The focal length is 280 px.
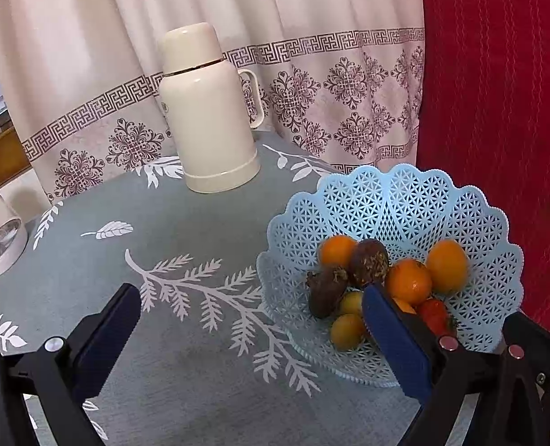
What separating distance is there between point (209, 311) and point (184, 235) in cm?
12.5

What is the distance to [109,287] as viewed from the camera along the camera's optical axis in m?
0.274

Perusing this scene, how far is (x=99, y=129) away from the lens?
495 mm

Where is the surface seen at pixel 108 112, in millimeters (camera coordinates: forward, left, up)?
(483, 356, 237)

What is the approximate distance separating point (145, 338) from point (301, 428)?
0.521 feet

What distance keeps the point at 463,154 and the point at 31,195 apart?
4.371 ft

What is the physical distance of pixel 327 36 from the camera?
597 millimetres

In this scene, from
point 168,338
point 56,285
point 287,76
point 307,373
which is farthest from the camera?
point 287,76

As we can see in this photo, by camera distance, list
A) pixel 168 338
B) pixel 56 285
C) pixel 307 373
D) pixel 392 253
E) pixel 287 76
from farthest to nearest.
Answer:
pixel 287 76, pixel 56 285, pixel 392 253, pixel 168 338, pixel 307 373

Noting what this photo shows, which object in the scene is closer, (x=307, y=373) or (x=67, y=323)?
(x=307, y=373)

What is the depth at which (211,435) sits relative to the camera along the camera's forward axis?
0.148 metres

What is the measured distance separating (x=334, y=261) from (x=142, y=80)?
51.4cm

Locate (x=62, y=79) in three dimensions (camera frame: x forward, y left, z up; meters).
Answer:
(0.395, 0.445, 0.303)

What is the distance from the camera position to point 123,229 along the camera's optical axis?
1.174ft

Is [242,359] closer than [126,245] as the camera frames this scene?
Yes

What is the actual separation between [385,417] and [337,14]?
79.2 centimetres

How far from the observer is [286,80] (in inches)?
21.83

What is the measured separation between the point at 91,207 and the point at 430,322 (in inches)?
20.81

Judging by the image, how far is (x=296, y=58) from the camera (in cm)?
63.8

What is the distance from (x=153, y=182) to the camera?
467mm

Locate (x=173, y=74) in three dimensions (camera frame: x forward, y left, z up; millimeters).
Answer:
(314, 132, 199)

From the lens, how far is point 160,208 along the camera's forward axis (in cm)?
39.2

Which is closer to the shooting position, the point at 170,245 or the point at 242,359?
the point at 242,359
